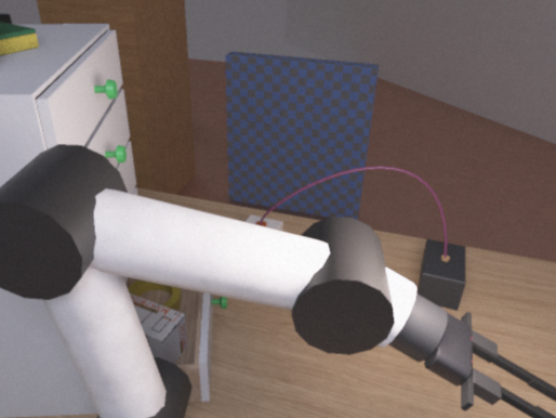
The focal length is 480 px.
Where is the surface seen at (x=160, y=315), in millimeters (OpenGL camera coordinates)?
(-196, -177, -798)

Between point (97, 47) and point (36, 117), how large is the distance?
9.34 inches

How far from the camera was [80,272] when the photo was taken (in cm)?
40.7

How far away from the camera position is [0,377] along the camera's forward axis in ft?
2.219

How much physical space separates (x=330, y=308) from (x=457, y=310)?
560mm

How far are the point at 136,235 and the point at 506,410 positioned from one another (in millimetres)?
656

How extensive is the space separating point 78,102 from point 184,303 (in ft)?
1.563

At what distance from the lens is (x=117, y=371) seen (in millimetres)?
505

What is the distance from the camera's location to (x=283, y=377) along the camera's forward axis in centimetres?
80.7

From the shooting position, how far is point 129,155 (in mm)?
871

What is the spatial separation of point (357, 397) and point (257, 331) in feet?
0.692

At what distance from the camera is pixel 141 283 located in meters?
0.944

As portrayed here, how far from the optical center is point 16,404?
709 millimetres

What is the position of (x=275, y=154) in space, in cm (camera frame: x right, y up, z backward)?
(-1.6, 28.9, -254.6)

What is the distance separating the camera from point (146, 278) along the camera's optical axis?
46.3 centimetres

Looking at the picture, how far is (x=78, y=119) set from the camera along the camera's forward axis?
1.909 ft

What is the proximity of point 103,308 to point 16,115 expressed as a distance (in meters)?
0.216

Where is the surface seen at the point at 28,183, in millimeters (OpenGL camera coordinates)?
(-212, 22, -400)
